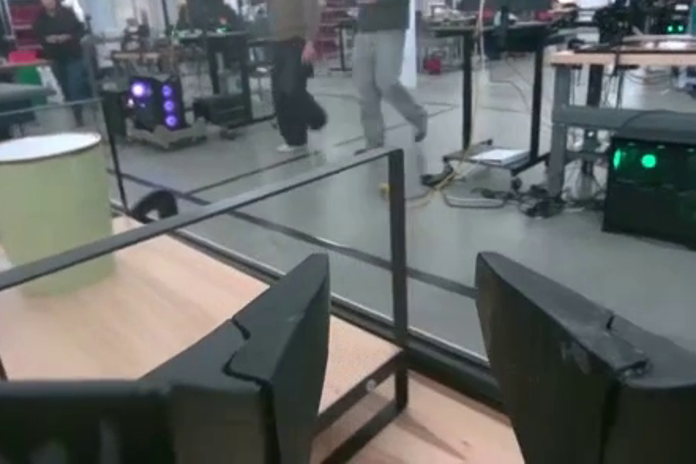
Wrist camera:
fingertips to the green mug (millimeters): 372
